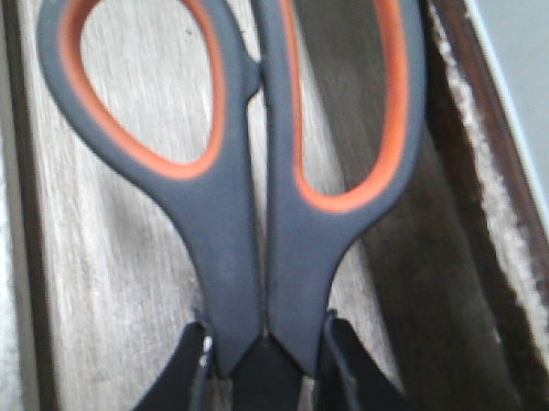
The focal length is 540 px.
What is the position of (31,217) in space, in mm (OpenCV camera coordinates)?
(-70, 4, 155)

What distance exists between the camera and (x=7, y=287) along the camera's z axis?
0.370ft

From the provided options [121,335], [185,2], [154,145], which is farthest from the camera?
[154,145]

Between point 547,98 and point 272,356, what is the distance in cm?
6.8

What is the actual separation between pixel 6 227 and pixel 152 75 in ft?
0.27

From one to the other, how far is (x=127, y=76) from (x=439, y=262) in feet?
0.39

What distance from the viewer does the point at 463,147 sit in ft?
0.36

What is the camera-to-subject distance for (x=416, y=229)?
17.8cm

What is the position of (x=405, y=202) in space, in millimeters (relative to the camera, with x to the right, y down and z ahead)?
(44, -1, 182)

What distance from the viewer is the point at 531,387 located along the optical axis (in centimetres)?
10.1

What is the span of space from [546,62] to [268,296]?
6.5 cm

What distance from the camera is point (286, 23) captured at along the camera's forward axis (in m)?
0.09

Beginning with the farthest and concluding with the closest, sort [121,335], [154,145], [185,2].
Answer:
[154,145]
[121,335]
[185,2]

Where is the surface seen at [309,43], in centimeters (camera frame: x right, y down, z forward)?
(1.3, -5.9, 20.0)

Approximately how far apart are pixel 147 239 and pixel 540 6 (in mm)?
117

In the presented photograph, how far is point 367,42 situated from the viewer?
0.20m

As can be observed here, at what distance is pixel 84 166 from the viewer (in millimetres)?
164

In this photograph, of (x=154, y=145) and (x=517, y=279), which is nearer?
(x=517, y=279)

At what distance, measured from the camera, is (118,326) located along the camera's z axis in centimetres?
15.3

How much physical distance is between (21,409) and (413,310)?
116mm

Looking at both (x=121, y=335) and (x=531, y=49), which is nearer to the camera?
(x=531, y=49)

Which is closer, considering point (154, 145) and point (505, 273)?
point (505, 273)

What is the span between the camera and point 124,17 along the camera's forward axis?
7.32 inches
